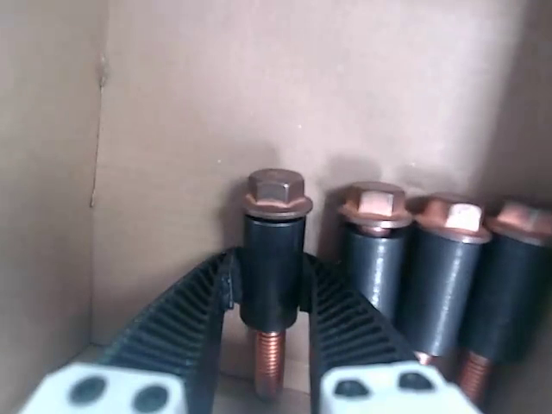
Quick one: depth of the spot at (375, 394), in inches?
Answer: About 2.9 inches
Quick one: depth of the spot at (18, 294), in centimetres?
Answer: About 13.0 centimetres
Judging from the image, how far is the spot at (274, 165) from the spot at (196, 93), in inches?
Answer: About 1.5 inches
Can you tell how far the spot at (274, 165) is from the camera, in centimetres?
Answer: About 14.1 centimetres
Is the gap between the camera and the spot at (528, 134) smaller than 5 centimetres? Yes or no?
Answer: No
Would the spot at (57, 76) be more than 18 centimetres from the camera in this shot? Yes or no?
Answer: No
